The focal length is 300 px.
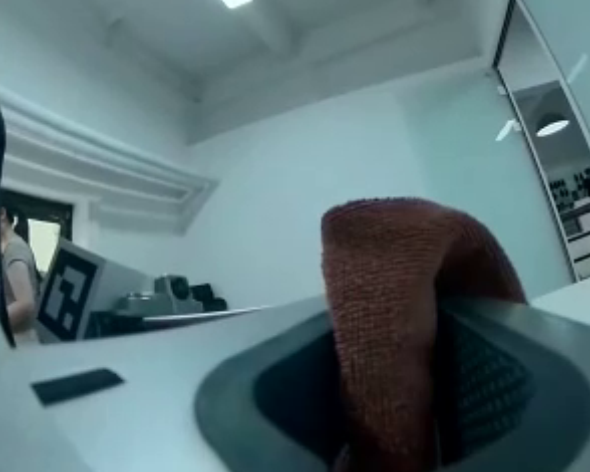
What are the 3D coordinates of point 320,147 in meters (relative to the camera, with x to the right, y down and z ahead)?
(0.189, -0.730, 2.504)

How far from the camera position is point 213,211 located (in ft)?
9.939

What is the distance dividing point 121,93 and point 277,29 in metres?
1.548

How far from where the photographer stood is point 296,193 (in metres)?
2.612

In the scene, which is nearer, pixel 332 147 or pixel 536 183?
pixel 536 183

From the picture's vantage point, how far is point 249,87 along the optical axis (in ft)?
9.580

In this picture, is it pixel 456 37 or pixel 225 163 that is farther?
pixel 225 163

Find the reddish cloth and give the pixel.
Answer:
(394, 280)

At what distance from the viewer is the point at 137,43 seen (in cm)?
257.1

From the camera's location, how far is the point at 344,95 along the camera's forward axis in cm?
240.1

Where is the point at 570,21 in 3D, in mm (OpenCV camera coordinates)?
(1131, -859, 689)

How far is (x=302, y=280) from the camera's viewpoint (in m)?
2.585

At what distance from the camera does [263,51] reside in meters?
2.860

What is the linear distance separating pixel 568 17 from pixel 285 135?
7.644 feet

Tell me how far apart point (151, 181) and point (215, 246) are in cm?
84.9

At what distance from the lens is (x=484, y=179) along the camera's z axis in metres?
1.893

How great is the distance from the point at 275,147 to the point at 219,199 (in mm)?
746

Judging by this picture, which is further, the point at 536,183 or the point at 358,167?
the point at 358,167
